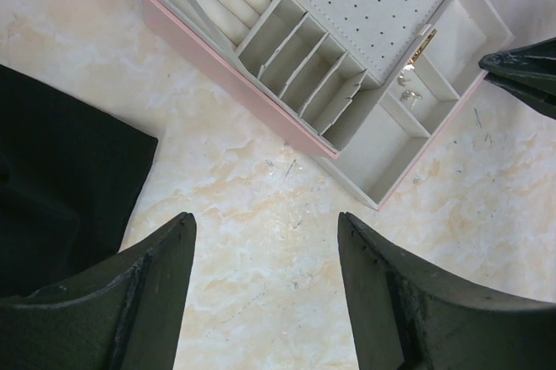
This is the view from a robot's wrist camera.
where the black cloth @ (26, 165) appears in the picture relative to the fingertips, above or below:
above
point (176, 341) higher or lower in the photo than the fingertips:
lower
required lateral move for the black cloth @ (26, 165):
left
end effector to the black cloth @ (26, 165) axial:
82mm
